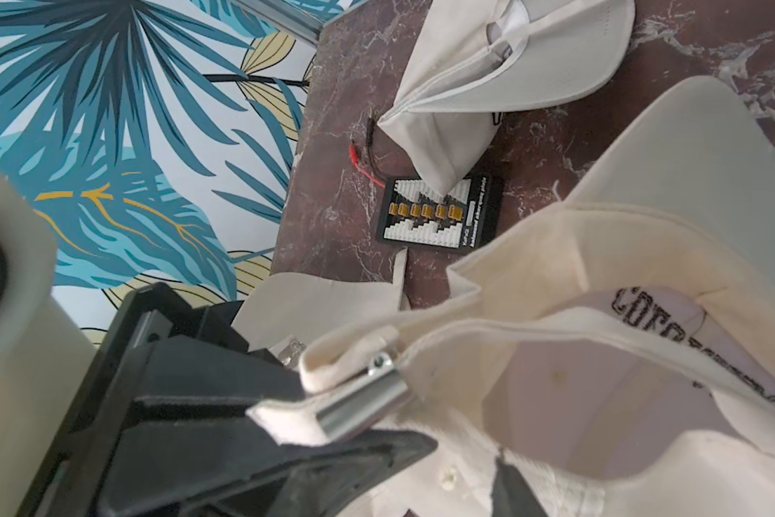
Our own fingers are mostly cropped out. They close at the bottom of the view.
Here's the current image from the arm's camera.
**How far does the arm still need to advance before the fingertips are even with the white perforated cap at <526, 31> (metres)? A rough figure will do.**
0.34 m

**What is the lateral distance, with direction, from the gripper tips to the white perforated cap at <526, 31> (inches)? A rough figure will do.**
4 in right

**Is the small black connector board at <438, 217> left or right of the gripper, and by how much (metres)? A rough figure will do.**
0.03 m right

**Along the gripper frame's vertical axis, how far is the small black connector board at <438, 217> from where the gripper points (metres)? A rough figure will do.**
0.11 m down

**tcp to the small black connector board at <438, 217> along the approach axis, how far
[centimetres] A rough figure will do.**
33 cm

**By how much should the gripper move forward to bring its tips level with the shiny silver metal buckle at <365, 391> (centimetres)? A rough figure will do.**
2 cm

